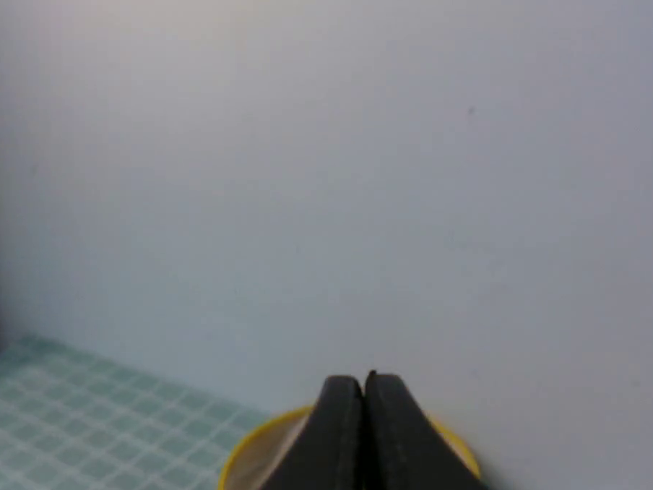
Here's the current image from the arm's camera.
I'd like to know which is nearer the camera: point (479,115) or point (280,397).
=> point (479,115)
in the picture how much farther away point (464,120) is than point (417,464)
Report lengths in mm. Digits only.
=> 531
Does point (110,314) or point (352,161) sit farther from the camera?
=> point (110,314)
Give me the range from the camera to point (610,373). Report lengths in mm. Digits only.
=> 618
